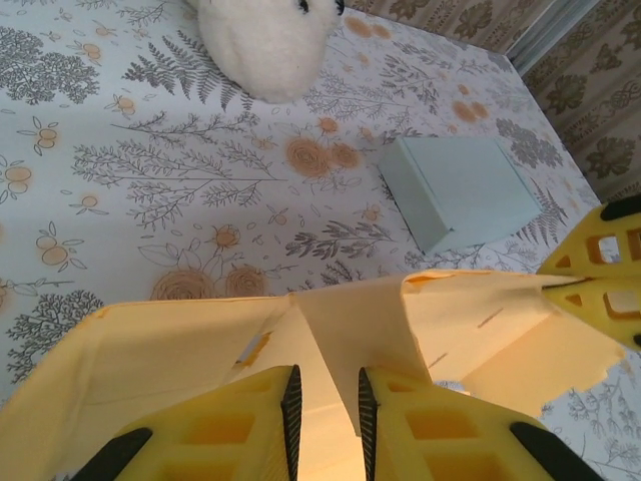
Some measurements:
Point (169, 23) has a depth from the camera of 0.364 metres.
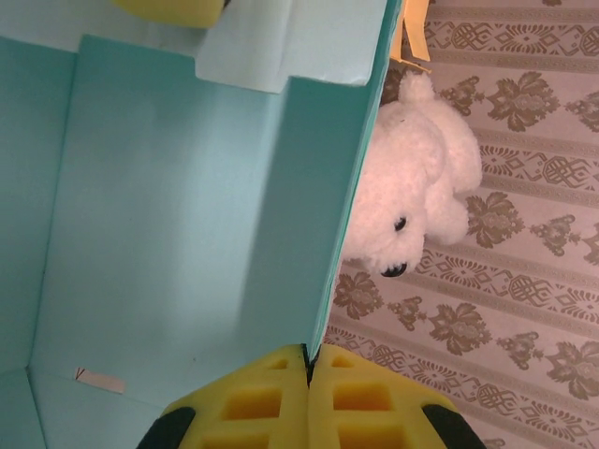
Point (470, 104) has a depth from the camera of 0.443 metres.
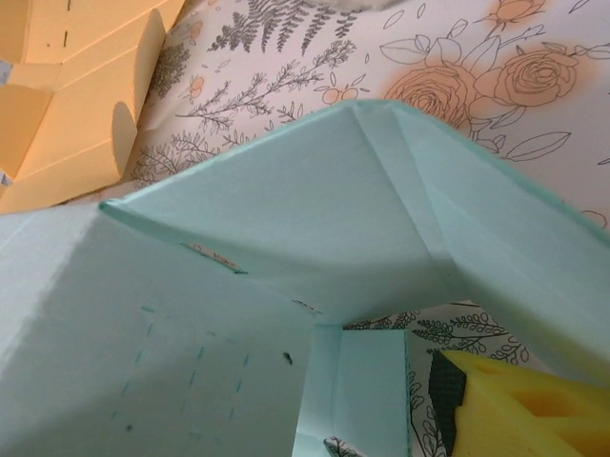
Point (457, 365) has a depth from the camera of 0.079 metres.
